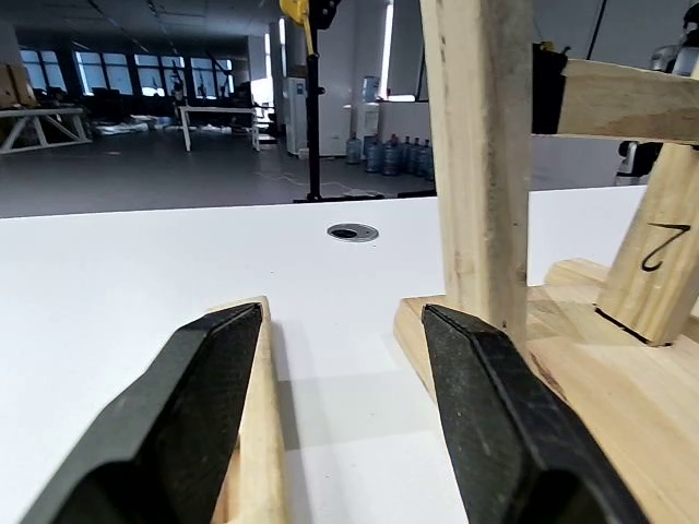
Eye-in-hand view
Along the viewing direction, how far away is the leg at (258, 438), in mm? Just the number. 119
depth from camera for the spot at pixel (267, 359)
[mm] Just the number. 157
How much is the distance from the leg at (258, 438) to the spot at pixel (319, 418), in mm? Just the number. 40
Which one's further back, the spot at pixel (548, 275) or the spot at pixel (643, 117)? spot at pixel (548, 275)
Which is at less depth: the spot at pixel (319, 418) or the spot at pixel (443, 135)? spot at pixel (443, 135)
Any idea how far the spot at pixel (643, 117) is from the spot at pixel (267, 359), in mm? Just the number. 190
